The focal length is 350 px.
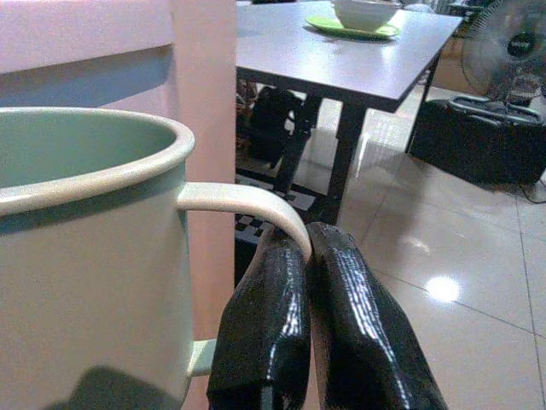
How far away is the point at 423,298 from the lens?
3.561 feet

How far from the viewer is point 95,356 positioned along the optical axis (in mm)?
86

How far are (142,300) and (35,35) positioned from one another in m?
0.193

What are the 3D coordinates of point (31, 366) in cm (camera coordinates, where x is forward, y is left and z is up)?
(7.9, 5.5, -3.6)

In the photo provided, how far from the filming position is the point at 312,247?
86 millimetres

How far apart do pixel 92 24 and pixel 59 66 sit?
3.5 cm

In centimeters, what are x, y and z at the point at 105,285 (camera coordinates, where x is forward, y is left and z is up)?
(8.2, 4.0, -1.9)

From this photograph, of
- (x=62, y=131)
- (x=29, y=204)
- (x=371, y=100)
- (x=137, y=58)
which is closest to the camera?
(x=29, y=204)

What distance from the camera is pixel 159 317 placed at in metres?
0.099

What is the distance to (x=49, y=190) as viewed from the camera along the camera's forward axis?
6.3 cm

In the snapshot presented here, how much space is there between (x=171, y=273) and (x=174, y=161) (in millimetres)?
34

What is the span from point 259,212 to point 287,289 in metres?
0.027

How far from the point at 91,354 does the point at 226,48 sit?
342mm

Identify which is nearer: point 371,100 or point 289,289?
point 289,289

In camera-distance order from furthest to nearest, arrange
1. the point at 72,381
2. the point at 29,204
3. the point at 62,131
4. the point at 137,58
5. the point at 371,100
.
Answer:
the point at 371,100
the point at 137,58
the point at 62,131
the point at 72,381
the point at 29,204

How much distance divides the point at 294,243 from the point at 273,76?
1.238ft

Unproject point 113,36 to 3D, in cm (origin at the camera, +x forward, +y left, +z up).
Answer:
(24.2, 11.2, 11.7)

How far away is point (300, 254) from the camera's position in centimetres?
7.8

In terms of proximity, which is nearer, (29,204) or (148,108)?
(29,204)

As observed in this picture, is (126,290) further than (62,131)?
No

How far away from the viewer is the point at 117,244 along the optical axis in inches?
3.13

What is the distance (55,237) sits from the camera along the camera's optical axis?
0.070 m

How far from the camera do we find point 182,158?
0.293 feet
